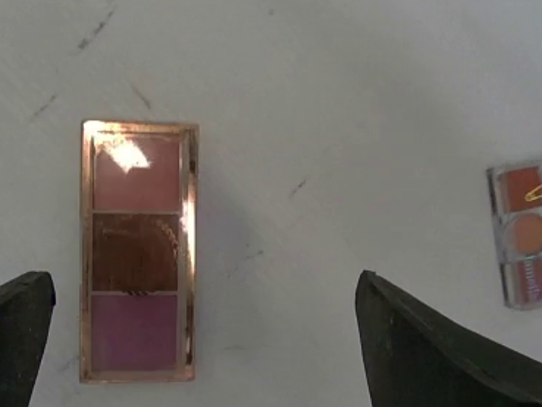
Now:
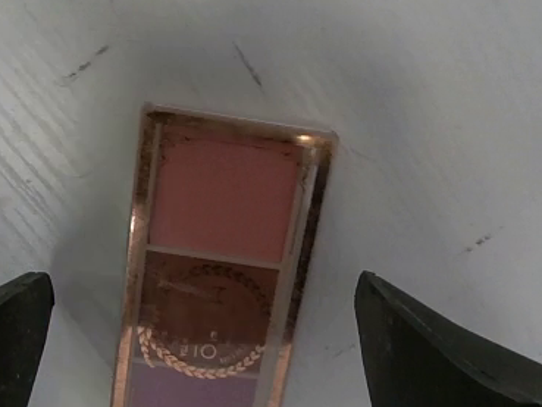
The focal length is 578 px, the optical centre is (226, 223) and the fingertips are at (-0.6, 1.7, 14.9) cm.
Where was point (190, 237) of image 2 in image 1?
[119, 200]
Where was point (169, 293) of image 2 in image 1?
[111, 238]
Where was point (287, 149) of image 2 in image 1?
[170, 135]
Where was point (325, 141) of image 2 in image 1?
[192, 129]
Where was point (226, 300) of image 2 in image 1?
[149, 238]
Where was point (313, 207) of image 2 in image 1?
[192, 170]
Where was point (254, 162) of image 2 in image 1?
[153, 145]
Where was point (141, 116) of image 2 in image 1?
[81, 128]
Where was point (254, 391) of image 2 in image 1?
[176, 304]
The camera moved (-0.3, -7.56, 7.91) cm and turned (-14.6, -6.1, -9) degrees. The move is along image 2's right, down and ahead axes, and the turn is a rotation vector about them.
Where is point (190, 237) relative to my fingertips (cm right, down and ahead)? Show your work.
Same point in image 1: (119, 200)
Lens distortion: small
Without the rotation = (119, 200) rotated by (14.6, 6.1, 9) degrees = (195, 37)
Disparity in y = 37 - 237 = -200 px
Pixels from centre = 37 - 223 = -186 px
Depth = (focal length * move down - pixels from centre * move ahead) / disparity = (578 * (-7.56) - (-186) * 7.91) / (-200) = (-4369.68 - (-1471.26)) / (-200) = -2898.42 / (-200) = 14.5 cm
Right of the camera = (x - centre x) * depth / focal length = (190 - 226) * 14.5 / 578 = -0.9 cm
Down from the camera = (y - centre y) * depth / focal length = (237 - 223) * 14.5 / 578 = 0.4 cm
From the fingertips = (right, down, depth) - fingertips = (-0.9, 0.4, 14.5) - (-0.6, 1.7, 14.9) = (-0.3, -1.3, -0.4) cm
Between the fingers? maybe
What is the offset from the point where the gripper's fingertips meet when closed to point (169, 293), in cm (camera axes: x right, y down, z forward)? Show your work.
Same point in image 1: (111, 238)
Lens distortion: small
Without the rotation = (111, 238) rotated by (14.6, 6.1, 9) degrees = (182, 76)
Disparity in y = 76 - 293 = -217 px
Pixels from centre = 76 - 223 = -147 px
Depth = (focal length * move down - pixels from centre * move ahead) / disparity = (578 * (-7.56) - (-147) * 7.91) / (-217) = (-4369.68 - (-1162.77)) / (-217) = -3206.91 / (-217) = 14.8 cm
Right of the camera = (x - centre x) * depth / focal length = (169 - 226) * 14.8 / 578 = -1.5 cm
Down from the camera = (y - centre y) * depth / focal length = (293 - 223) * 14.8 / 578 = 1.8 cm
From the fingertips = (right, down, depth) - fingertips = (-1.5, 1.8, 14.8) - (-0.6, 1.7, 14.9) = (-0.9, 0.1, -0.1) cm
Between the fingers? yes
